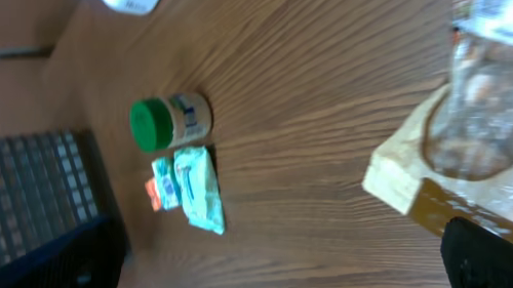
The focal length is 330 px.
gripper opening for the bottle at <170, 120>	2.4 inches
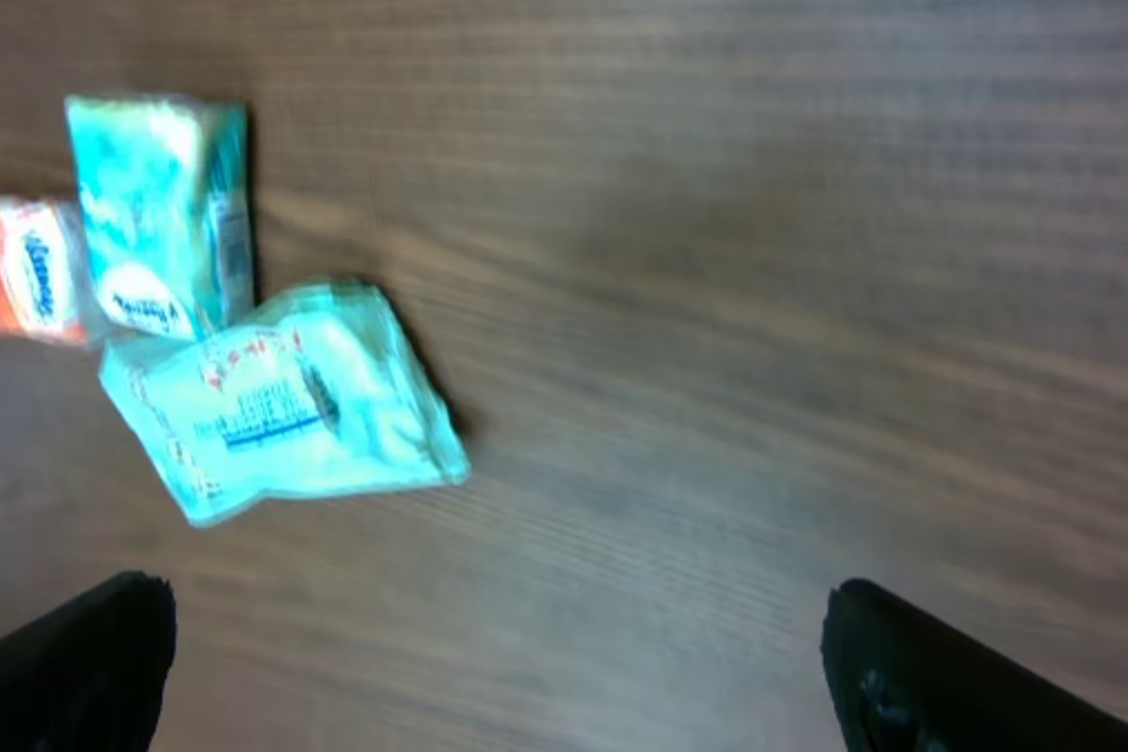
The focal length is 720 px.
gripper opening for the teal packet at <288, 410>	2.6 inches
